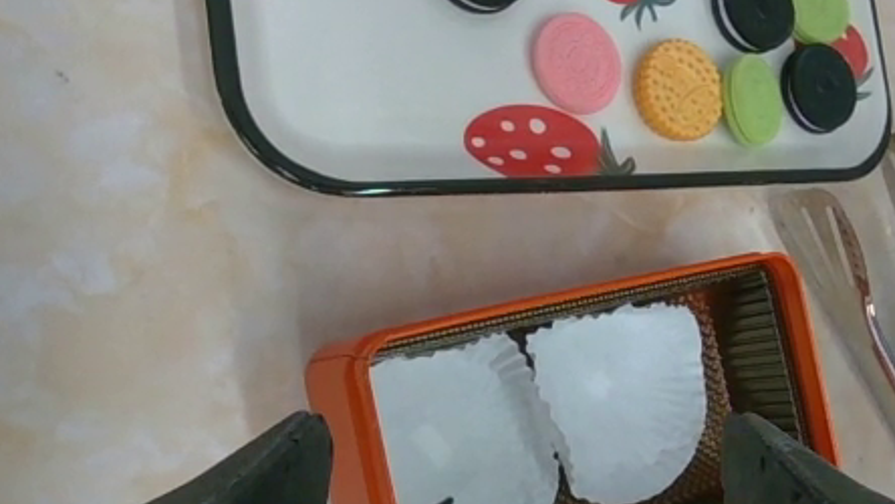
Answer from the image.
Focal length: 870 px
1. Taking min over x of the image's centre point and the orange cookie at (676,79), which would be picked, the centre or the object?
the centre
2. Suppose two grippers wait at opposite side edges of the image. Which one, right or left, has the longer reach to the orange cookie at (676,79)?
left
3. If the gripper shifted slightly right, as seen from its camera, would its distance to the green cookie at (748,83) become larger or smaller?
smaller
